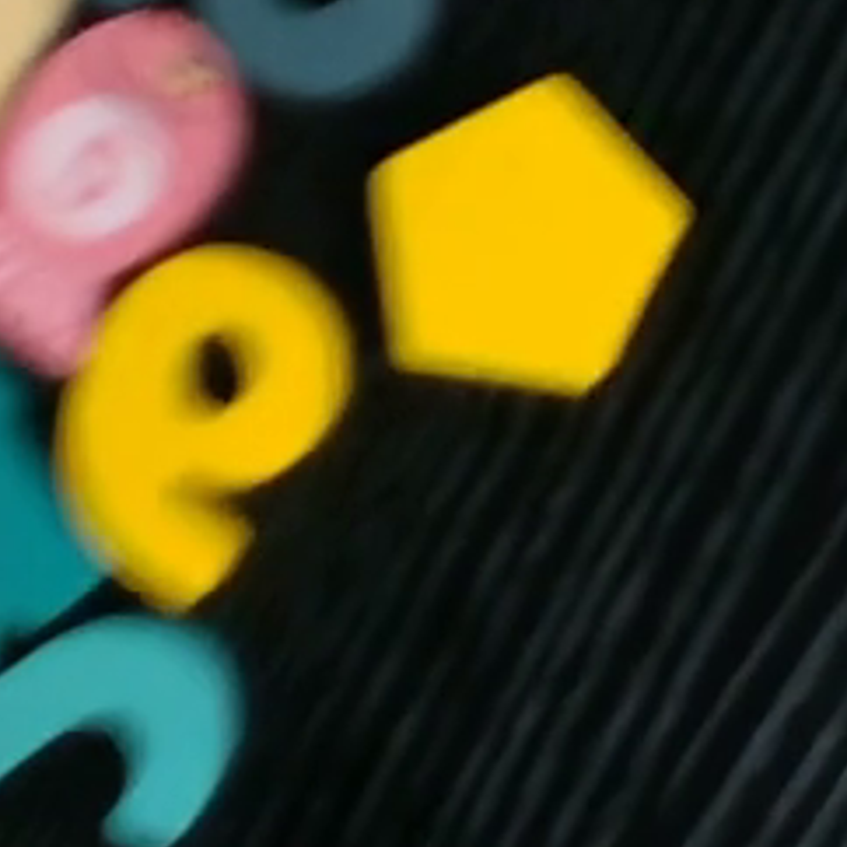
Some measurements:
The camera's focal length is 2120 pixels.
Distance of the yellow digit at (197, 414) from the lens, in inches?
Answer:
9.8
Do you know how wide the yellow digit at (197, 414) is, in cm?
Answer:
2.7
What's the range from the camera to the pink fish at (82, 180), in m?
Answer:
0.246
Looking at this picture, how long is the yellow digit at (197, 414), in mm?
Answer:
40
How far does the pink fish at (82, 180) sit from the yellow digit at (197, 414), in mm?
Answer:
30
